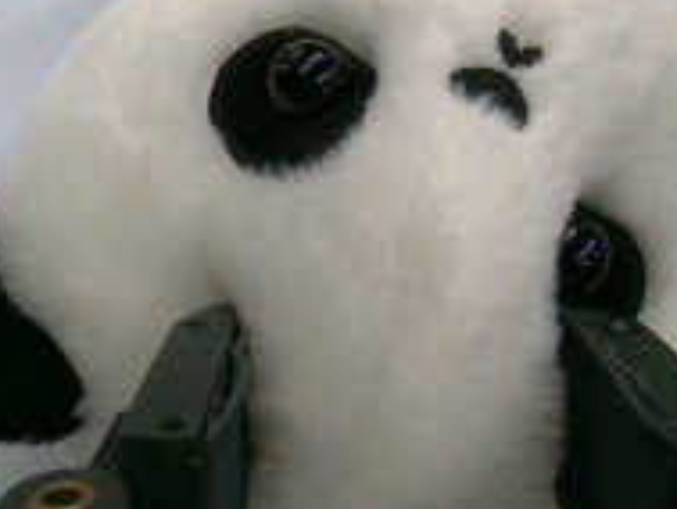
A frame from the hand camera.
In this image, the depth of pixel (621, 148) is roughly 10.2 cm.
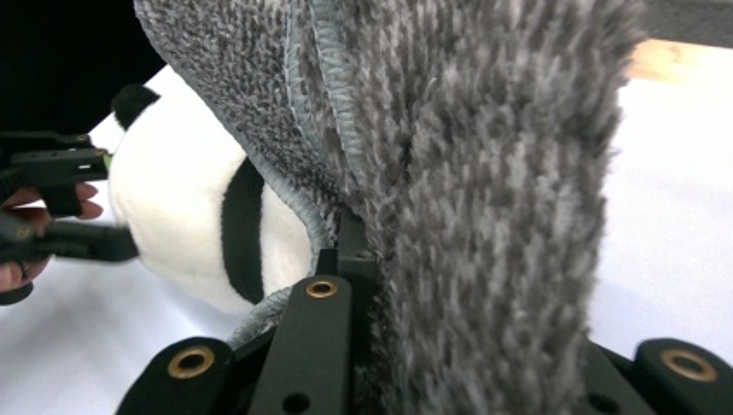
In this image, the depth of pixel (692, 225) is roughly 21.3 cm.
